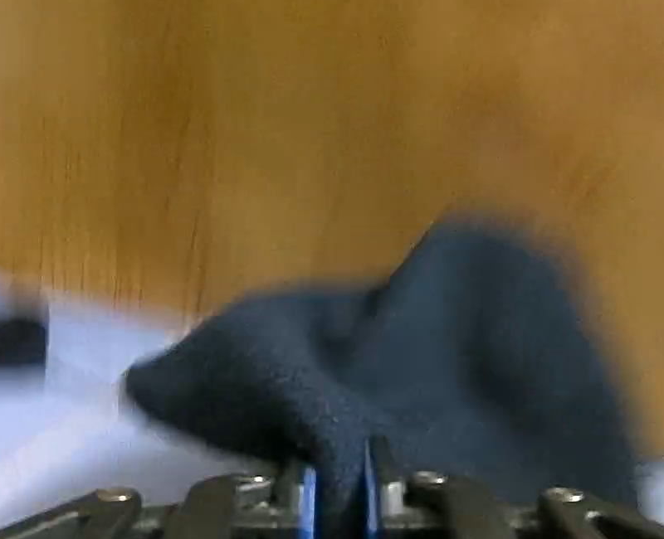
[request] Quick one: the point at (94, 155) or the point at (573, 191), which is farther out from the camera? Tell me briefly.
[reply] The point at (94, 155).
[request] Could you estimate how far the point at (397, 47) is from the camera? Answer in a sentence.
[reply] It's 447 mm away.
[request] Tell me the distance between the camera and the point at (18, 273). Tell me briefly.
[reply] Roughly 609 mm from the viewpoint.
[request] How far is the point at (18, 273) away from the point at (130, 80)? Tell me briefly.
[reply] 241 mm
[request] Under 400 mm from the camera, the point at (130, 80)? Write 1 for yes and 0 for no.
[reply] 0
